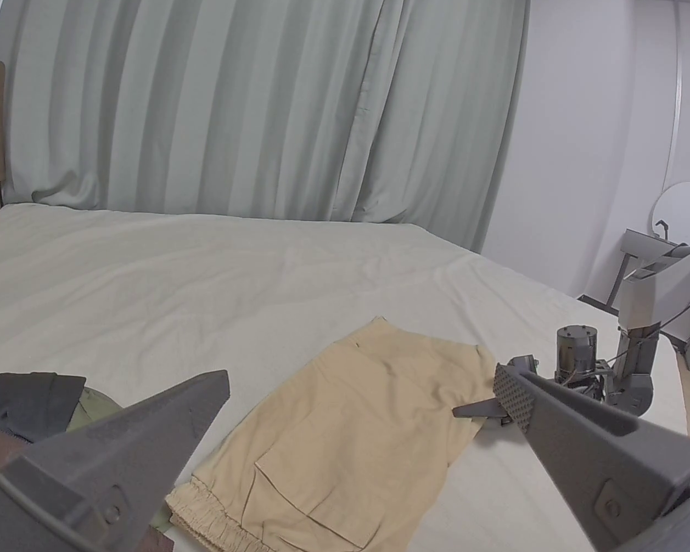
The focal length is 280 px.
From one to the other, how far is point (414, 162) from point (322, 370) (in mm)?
1431

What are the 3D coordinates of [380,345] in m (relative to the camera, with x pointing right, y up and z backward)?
(0.061, -0.121, -0.491)

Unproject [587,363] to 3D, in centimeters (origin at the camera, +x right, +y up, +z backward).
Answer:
(31.8, -12.9, -30.2)

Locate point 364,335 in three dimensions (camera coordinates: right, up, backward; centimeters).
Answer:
(3.5, -10.9, -51.8)

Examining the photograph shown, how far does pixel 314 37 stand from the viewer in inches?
35.95

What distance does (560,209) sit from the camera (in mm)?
1671

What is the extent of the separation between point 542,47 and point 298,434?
2641 mm

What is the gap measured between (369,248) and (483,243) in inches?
57.20

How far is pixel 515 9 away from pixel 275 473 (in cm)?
271.1

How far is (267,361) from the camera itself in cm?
42.0

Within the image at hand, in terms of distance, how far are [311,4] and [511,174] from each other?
179.2cm

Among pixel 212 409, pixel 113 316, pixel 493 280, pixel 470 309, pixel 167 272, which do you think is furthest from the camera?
pixel 493 280

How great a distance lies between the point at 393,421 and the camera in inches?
12.66

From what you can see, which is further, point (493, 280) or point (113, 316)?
point (493, 280)

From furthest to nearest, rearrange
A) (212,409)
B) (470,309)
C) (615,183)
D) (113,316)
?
(615,183), (470,309), (113,316), (212,409)

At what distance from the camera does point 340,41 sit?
97.2cm

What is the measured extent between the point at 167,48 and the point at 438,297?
1213mm

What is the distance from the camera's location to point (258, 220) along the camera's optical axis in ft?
3.702

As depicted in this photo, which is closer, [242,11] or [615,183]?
[242,11]

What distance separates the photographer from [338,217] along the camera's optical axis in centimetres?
141.9

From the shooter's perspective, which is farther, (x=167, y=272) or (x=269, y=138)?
(x=269, y=138)

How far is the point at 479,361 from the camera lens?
474mm

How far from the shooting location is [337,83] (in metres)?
1.086
